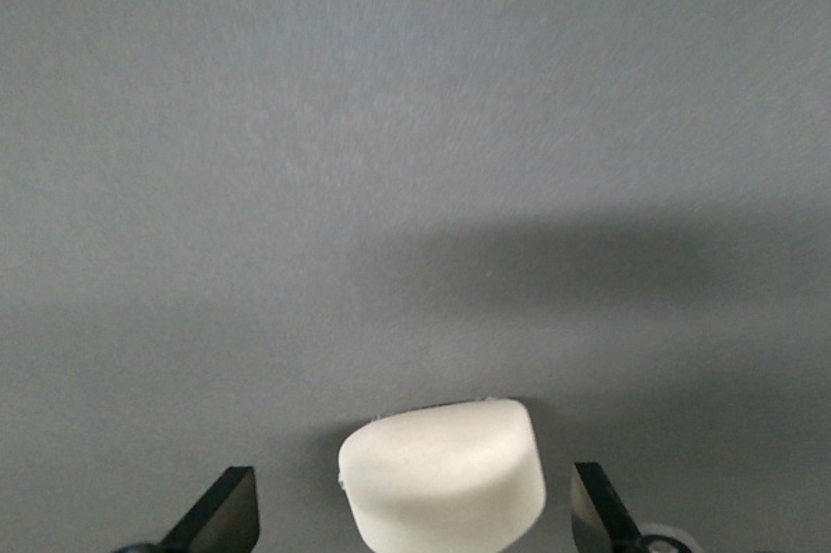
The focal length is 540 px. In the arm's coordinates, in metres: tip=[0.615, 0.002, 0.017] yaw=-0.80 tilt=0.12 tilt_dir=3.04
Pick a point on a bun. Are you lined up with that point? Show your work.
Bun: pixel (444, 481)
Spot straight below the gripper: (416, 499)
Error right in the picture ~ 0.008 m
Error up in the picture ~ 0.009 m
Picture right, in the arm's axes = (cos(yaw), sin(yaw)) = (cos(-0.80), sin(-0.80)) = (0.697, -0.717)
Picture up, in the arm's axes = (-sin(yaw), cos(yaw)) = (0.717, 0.697)
Move = error right * picture right + error up * picture up = 0.008 * (0.697, -0.717) + 0.009 * (0.717, 0.697) = (0.012, 0.001) m
New position = tip + move = (0.615, 0.002) + (0.012, 0.001) = (0.627, 0.003) m
Length of the move = sqrt(0.012**2 + 0.001**2) = 0.012 m
Lined up (within 0.02 m)? 0.012 < 0.02, so yes
